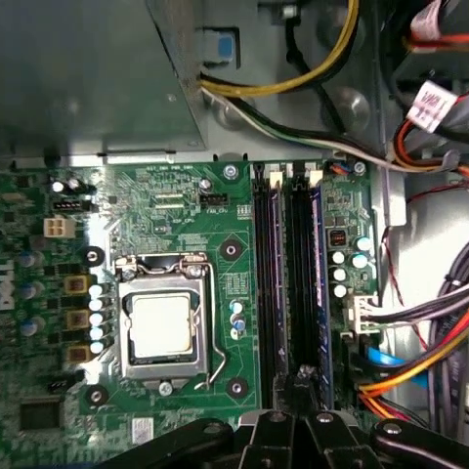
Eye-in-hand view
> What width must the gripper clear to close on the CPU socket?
From the image, the width of the CPU socket is estimated at 47 mm.
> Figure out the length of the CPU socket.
In the real world, the longest dimension of the CPU socket is about 66 mm.
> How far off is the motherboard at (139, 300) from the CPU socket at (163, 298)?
Between the CPU socket at (163, 298) and the motherboard at (139, 300), the distance is 13 mm.
